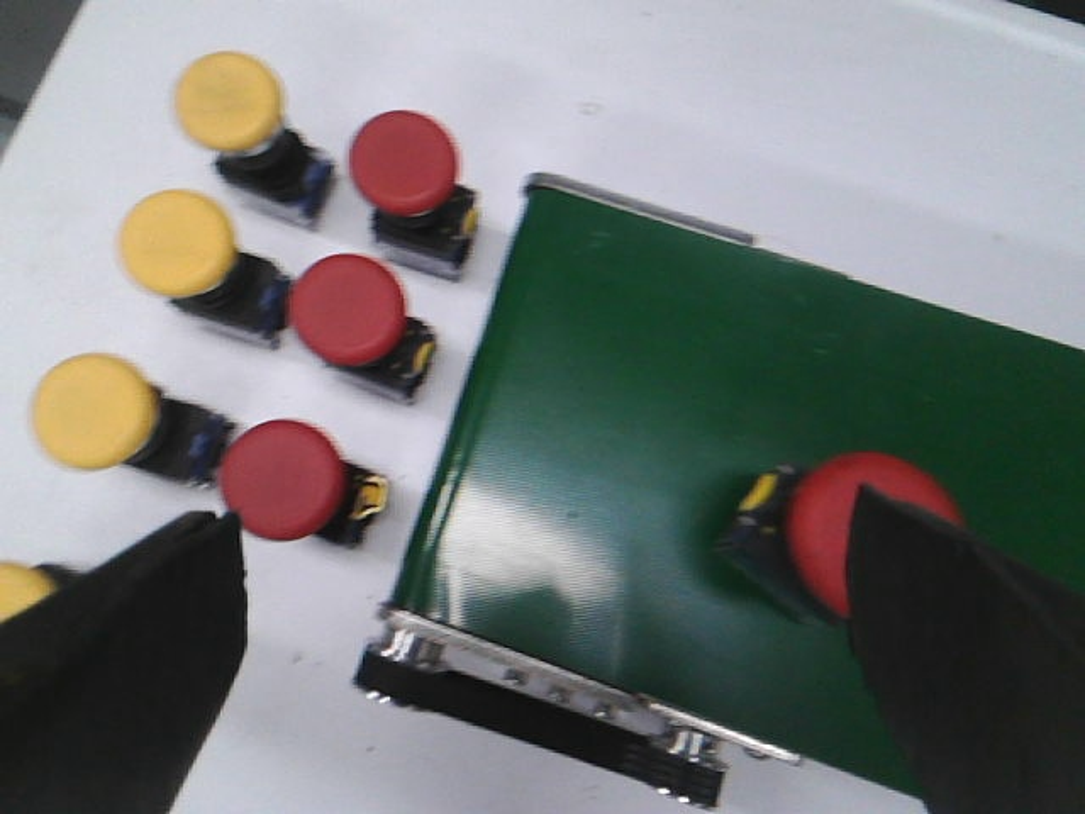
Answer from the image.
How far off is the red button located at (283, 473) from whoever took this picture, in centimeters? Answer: Depth: 25.5 cm.
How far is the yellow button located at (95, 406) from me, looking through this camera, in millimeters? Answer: I'd estimate 262 mm.
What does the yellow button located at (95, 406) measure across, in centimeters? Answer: Just about 3.6 cm.
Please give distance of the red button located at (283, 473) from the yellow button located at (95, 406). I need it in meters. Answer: My estimate is 0.064 m.
